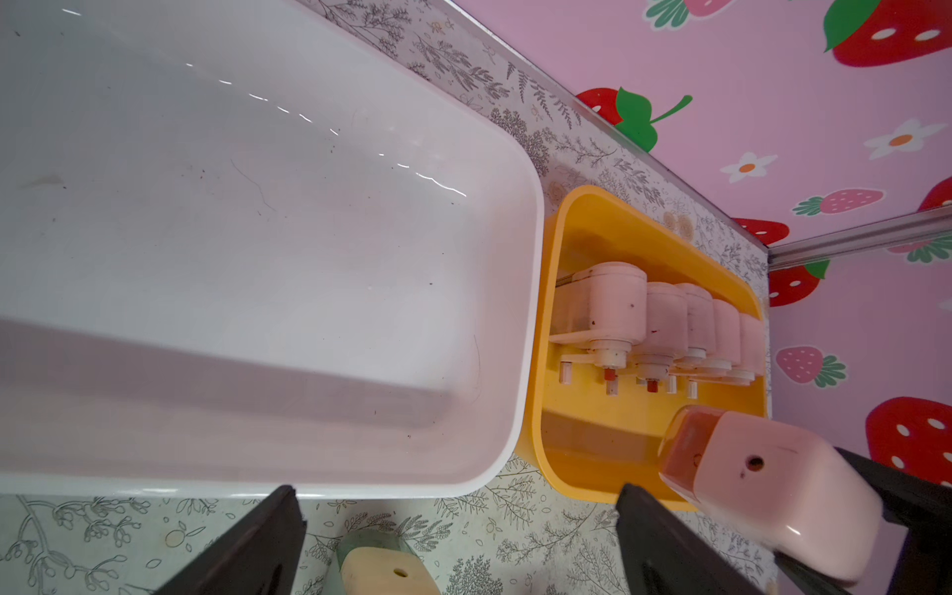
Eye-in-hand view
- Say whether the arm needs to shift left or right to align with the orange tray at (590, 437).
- Should be right.
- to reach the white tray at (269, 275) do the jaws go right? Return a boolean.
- False
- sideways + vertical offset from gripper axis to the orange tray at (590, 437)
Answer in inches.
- To line the gripper up with the orange tray at (590, 437) in its own frame, it should move 5.3 in to the right and 7.2 in down.
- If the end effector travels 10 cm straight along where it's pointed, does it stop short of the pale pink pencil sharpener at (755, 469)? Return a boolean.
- False
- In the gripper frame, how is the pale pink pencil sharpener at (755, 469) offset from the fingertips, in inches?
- You'd move 6.4 in to the right, 2.8 in down and 2.5 in forward.
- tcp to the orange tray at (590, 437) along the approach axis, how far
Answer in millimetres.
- About 191 mm.
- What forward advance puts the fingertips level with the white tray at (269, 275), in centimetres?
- About 15.6 cm, forward only.
